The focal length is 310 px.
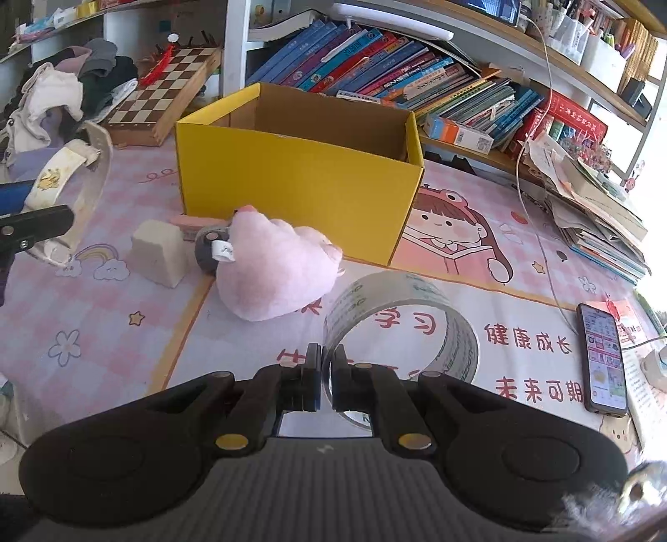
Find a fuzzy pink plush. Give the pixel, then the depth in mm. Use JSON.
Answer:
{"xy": [275, 267], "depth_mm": 204}

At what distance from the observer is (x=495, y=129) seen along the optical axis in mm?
561

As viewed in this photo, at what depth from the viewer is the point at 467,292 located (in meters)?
0.316

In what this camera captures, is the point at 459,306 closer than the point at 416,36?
Yes

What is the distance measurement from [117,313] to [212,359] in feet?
0.342

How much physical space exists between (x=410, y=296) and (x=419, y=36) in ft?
1.957

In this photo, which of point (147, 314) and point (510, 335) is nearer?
point (147, 314)

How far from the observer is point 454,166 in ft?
1.935

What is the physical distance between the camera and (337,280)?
29.9cm

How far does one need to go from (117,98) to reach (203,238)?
1.579 ft

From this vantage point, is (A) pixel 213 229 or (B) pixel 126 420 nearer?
(B) pixel 126 420

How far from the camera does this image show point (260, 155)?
0.259 metres

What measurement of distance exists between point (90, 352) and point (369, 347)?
0.240 meters

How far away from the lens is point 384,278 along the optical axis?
0.143m

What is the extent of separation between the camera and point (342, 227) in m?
0.297

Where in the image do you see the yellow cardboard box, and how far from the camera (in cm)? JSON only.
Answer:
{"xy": [292, 184], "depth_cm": 27.3}

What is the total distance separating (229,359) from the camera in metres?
0.226

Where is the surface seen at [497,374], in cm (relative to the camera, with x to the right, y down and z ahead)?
(16.2, 9.0, 24.8)

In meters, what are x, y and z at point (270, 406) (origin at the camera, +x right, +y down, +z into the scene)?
(-0.013, 0.031, 0.070)

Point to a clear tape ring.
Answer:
[400, 325]
